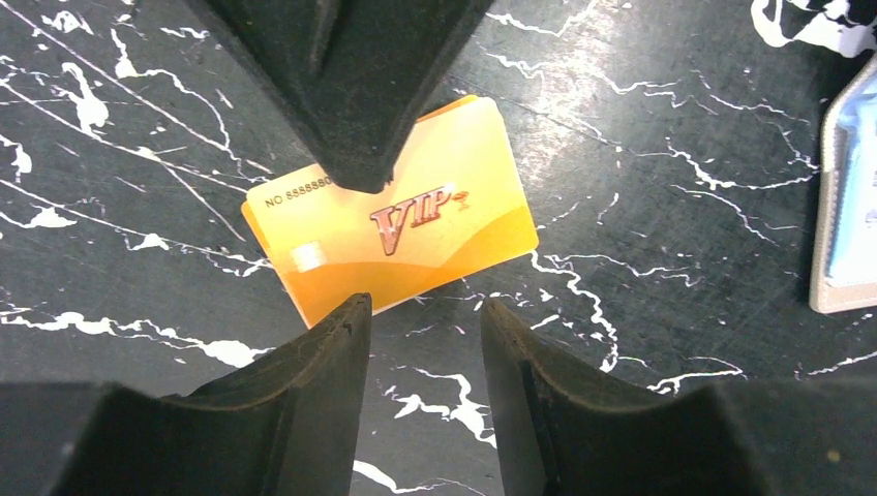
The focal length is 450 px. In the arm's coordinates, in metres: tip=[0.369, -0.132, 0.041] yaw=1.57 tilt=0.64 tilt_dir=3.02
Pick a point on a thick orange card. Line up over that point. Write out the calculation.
Thick orange card: at (388, 243)
Spot straight below the gripper: (421, 296)
Offset right in the image ≈ -0.011 m
Offset up in the image ≈ 0.020 m
Image right, in the arm's axes = (cos(yaw), sin(yaw)) = (cos(1.57), sin(1.57)) = (0.001, 1.000)
Image up, in the arm's axes = (-sin(yaw), cos(yaw)) = (-1.000, 0.001)
Move = offset right × image right + offset up × image up = -0.011 × (0.001, 1.000) + 0.020 × (-1.000, 0.001) = (-0.020, -0.011) m
Goal = tip + move = (0.369, -0.132) + (-0.020, -0.011) = (0.349, -0.143) m
Length of the move = √((-0.020)² + (-0.011)²) = 0.023 m
Lined up already (within 0.02 m)? 0.023 ≥ 0.02, so no
